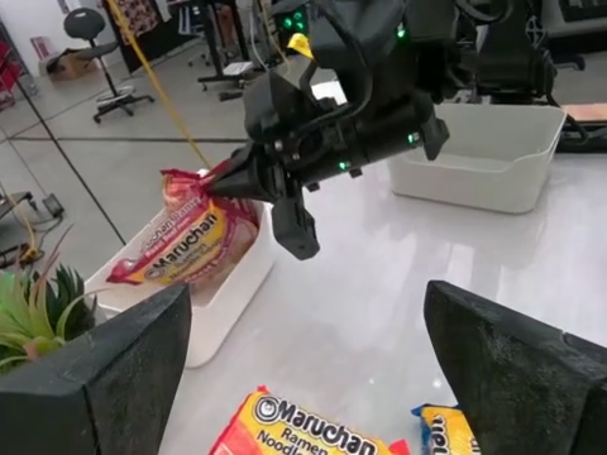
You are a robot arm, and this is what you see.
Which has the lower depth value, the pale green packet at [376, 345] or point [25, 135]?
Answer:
No pale green packet in this image
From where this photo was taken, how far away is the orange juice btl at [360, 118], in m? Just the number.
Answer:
Orange juice btl not found
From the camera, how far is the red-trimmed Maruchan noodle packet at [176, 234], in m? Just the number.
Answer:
0.4
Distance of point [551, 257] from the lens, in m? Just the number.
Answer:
0.4
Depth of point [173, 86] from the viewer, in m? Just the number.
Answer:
4.8
